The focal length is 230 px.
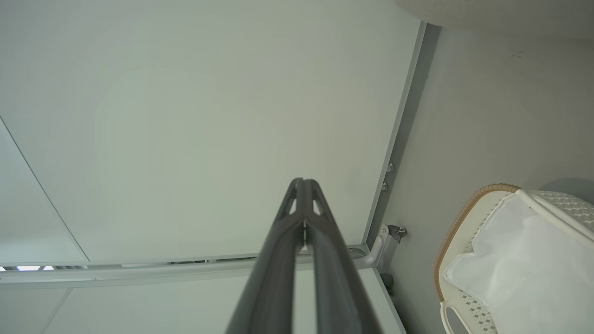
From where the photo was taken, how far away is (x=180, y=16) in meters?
0.559

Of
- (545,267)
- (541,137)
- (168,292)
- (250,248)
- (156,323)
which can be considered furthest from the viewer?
(250,248)

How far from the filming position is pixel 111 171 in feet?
2.424

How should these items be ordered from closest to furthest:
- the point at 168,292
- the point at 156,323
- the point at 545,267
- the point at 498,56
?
the point at 545,267 → the point at 498,56 → the point at 156,323 → the point at 168,292

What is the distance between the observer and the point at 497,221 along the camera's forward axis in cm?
42.8

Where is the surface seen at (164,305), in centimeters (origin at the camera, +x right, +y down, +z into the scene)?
(-49.0, 44.7, 81.9)

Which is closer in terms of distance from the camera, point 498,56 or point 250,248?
point 498,56

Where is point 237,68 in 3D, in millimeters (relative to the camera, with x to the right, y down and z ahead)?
(-170, -326, 643)

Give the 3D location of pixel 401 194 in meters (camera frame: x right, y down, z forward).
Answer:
(0.419, 0.045, 0.923)

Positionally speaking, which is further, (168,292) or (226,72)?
(168,292)

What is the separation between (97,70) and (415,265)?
117.3 cm

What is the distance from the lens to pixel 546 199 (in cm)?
29.6

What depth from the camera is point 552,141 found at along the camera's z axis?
1.306 ft

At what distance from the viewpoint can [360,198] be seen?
3.174 feet

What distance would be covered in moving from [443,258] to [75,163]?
1081mm

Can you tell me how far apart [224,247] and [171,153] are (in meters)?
0.474

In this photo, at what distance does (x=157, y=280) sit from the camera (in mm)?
904

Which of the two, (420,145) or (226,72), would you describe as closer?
(226,72)

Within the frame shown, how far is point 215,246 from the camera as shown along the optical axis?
99.8 centimetres

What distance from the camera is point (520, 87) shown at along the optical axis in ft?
1.479

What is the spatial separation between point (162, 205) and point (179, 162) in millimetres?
203

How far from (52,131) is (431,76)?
117.1 cm

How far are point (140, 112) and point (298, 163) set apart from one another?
0.511m
